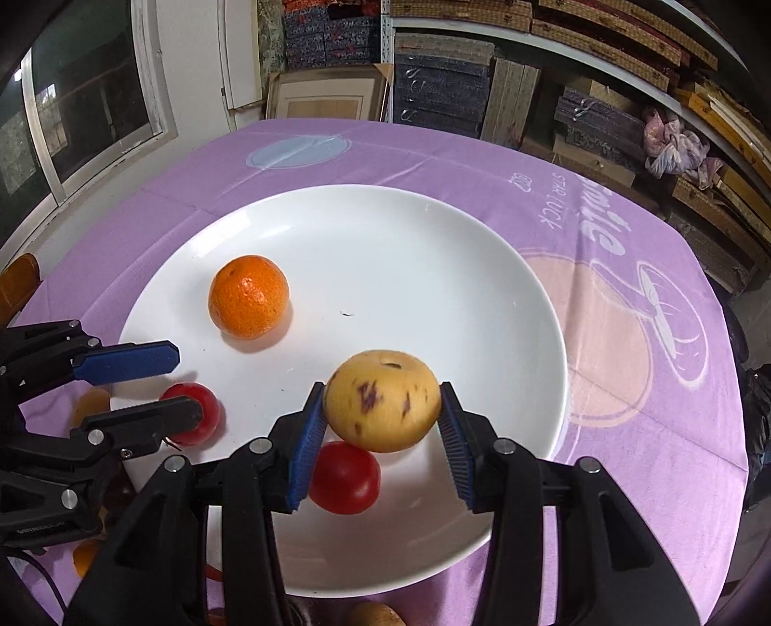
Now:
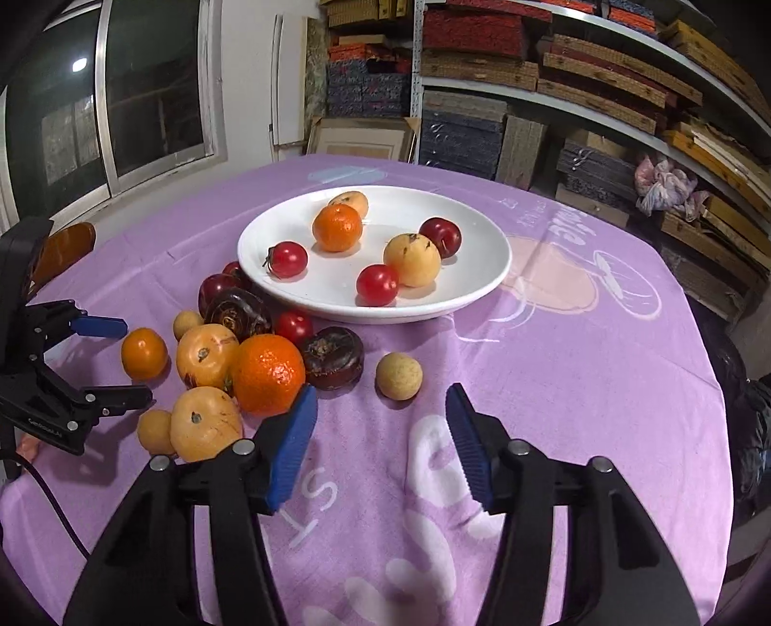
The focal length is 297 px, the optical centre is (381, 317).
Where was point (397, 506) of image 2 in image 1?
out of view
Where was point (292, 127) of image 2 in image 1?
[248, 88]
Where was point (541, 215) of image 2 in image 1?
[564, 200]
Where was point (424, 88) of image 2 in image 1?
[396, 30]
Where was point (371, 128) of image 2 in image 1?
[336, 79]
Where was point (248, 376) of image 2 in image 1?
out of view
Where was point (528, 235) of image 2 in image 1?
[559, 249]
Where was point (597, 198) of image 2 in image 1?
[600, 153]
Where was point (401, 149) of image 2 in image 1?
[372, 99]
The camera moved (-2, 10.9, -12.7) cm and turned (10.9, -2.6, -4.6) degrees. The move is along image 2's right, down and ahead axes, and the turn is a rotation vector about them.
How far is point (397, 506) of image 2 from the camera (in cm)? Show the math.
Match in image 1: out of view, so can't triangulate
Estimated depth ≈ 12.4 cm
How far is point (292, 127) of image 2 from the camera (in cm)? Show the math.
Match in image 1: (248, 88)
Lens distortion: too large to triangulate
Estimated depth ≈ 138.7 cm
